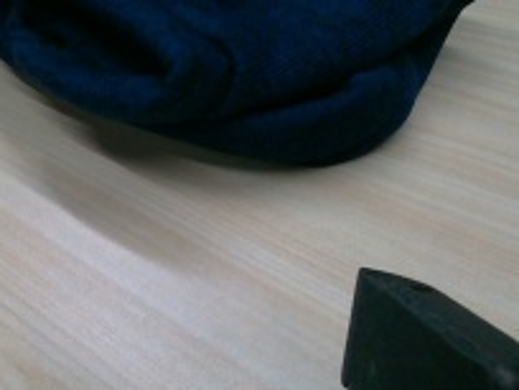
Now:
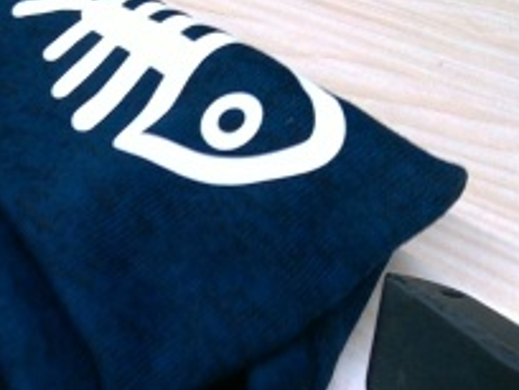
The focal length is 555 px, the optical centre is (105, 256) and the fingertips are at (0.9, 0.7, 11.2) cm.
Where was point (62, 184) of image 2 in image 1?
out of view
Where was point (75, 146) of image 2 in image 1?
out of view
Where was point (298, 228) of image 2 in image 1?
out of view
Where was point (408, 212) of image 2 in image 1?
out of view
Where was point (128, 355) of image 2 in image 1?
[251, 45]
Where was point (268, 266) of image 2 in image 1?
out of view
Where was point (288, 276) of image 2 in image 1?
[377, 0]
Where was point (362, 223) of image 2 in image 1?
out of view
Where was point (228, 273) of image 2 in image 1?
[324, 3]
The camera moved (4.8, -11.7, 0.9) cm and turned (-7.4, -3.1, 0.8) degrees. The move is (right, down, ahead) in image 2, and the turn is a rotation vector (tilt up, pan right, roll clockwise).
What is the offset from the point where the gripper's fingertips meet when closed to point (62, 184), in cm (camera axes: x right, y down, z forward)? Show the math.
Same point in image 1: out of view, so can't triangulate
Depth by eye ≈ 18.4 cm
Right of the camera = (x - centre x) · depth / focal length = (62 - 105) · 18.4 / 555 = -1.4 cm
Down from the camera = (y - centre y) · depth / focal length = (184 - 256) · 18.4 / 555 = -2.4 cm
From the fingertips = (right, down, depth) - fingertips = (-1.4, -2.4, 18.4) - (0.9, 0.7, 11.2) = (-2.3, -3.1, 7.2) cm
Is that point where the fingertips would close? no
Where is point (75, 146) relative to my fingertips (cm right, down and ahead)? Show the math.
Same point in image 1: out of view, so can't triangulate
Depth by eye ≈ 20.1 cm
Right of the camera = (x - centre x) · depth / focal length = (75 - 105) · 20.1 / 555 = -1.1 cm
Down from the camera = (y - centre y) · depth / focal length = (146 - 256) · 20.1 / 555 = -4.0 cm
From the fingertips = (right, down, depth) - fingertips = (-1.1, -4.0, 20.1) - (0.9, 0.7, 11.2) = (-2.0, -4.7, 8.9) cm
Is that point where the fingertips would close? no
